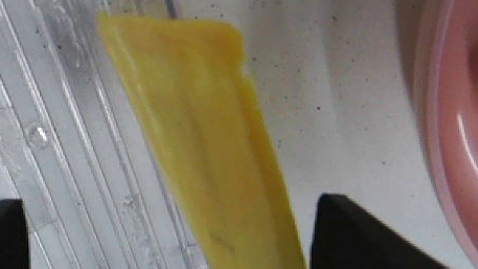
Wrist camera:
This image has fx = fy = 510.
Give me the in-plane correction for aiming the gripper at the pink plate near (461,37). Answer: Right: 8.4 centimeters, up: 3.6 centimeters
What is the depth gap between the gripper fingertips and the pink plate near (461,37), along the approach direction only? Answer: 4.2 centimeters
